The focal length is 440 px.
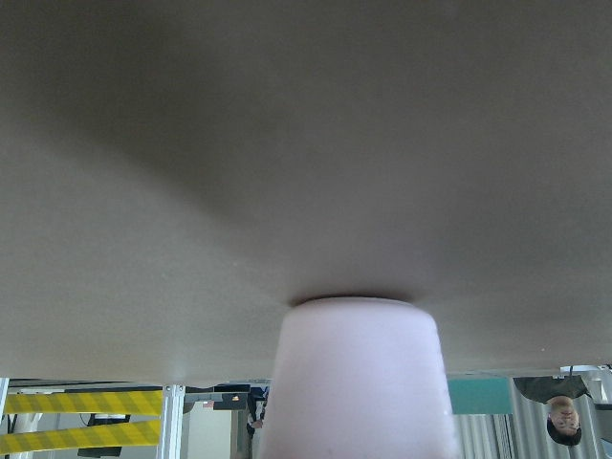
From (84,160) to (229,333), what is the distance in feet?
0.618

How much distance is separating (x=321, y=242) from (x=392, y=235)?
0.016 m

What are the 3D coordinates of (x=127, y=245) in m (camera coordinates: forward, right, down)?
(0.102, -0.041, 0.003)

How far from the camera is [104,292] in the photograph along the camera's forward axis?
14.5cm

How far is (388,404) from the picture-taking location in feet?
0.394

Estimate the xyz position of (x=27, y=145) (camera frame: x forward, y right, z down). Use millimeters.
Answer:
(62, -39, -12)

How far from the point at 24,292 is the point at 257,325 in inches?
4.10

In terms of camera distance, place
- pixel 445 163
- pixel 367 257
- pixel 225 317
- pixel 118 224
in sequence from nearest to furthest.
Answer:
1. pixel 445 163
2. pixel 118 224
3. pixel 367 257
4. pixel 225 317

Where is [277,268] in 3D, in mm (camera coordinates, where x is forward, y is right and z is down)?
(121, -8, 10)

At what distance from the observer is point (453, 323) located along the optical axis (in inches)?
8.79

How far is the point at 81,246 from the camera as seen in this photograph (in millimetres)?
102

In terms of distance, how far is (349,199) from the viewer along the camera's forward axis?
81 mm

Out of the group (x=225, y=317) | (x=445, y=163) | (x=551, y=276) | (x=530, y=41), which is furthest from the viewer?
(x=225, y=317)

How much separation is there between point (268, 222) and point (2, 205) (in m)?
0.048

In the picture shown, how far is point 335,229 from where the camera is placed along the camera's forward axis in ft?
0.313

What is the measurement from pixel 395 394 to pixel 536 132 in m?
0.085

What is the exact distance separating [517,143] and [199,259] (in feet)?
0.258

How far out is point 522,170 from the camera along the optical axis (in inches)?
2.81

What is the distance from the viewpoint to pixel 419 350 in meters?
0.137

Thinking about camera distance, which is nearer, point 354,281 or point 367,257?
point 367,257

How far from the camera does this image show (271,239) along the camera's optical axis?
100mm

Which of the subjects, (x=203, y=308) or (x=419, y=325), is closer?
(x=419, y=325)

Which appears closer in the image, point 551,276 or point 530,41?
point 530,41
